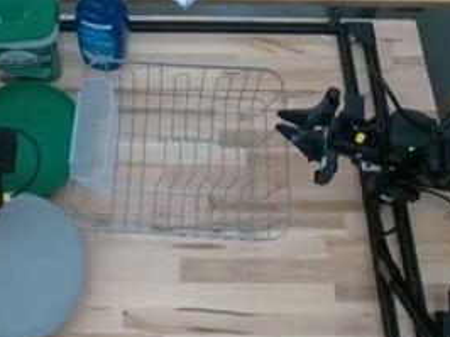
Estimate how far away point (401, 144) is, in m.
0.801
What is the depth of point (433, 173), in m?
0.840
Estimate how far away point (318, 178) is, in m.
0.839
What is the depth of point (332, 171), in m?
0.820
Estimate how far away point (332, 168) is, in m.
0.814
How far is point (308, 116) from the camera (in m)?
0.906
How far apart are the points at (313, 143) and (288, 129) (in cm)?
4.6
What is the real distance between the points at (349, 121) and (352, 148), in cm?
6.0
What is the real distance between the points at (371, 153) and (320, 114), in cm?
10.0
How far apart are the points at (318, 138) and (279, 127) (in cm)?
6.5
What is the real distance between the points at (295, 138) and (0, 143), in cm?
46.7
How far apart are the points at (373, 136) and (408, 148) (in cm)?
7.1
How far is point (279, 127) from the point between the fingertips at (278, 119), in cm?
2.1
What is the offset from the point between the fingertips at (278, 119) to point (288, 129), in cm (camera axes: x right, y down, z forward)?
1.1, 1.6, -2.3
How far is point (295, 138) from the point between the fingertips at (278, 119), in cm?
4.3
